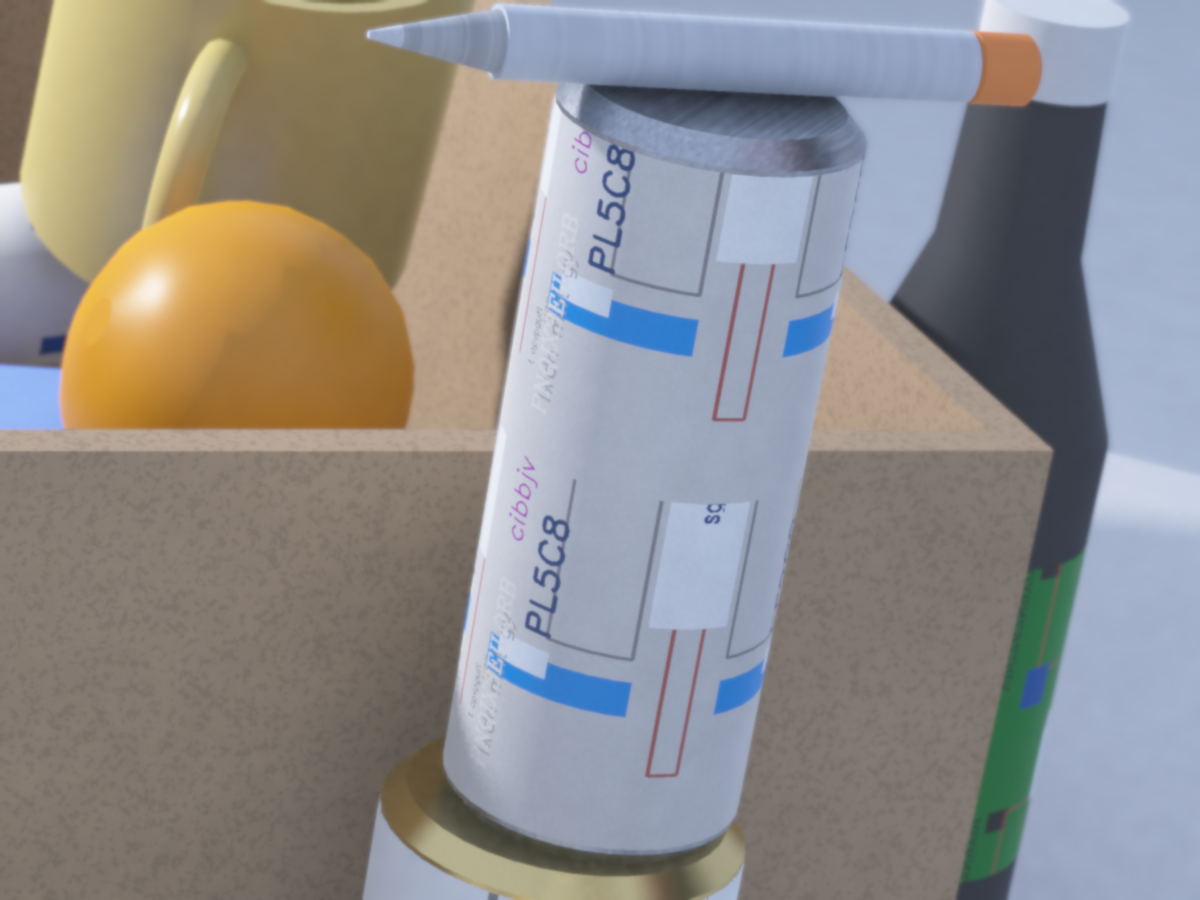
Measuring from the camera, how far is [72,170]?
3.327ft

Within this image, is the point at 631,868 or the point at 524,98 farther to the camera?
the point at 524,98

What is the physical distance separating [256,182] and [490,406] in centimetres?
13.5

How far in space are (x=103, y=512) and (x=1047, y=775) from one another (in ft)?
1.323

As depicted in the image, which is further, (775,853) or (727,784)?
(775,853)

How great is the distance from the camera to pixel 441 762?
0.821 metres

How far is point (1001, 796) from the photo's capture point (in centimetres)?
99.4

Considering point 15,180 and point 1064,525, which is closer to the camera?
point 1064,525

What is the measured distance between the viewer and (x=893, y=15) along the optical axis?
165.58 inches

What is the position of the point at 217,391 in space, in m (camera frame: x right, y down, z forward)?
(-0.074, -0.011, 0.891)

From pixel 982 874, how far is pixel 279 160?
21.8 centimetres

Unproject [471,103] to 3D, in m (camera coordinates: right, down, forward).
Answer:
(-0.032, -0.085, 1.125)

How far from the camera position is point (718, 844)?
0.809 meters

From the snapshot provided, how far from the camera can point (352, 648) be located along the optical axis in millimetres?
839

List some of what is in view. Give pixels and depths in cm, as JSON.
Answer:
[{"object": "marker", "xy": [731, 54], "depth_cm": 75.9}, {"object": "mug", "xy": [233, 119], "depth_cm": 98.7}]

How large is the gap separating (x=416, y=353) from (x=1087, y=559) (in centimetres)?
23.2

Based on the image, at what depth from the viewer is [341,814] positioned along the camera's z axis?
2.800 feet

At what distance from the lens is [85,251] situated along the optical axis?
3.347ft
